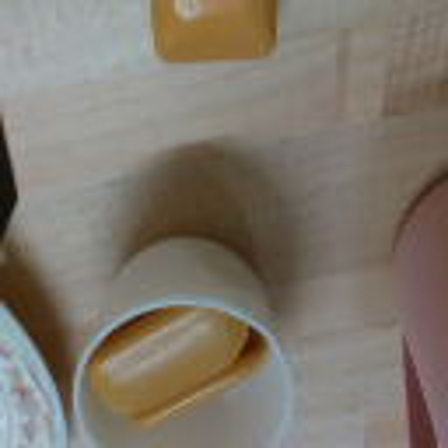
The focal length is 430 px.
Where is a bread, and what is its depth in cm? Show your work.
Pixel: (211, 26)
Opposite edges: (155, 31), (274, 31)
Size in the image = 274 - 155 = 119 px
True size ≈ 4.2 cm
Depth = focal length * true size / size in the image = 430 * 4.2 / 119 = 15.2 cm
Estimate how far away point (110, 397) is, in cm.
20.4
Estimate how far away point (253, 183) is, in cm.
20.8
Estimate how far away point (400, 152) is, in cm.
20.5
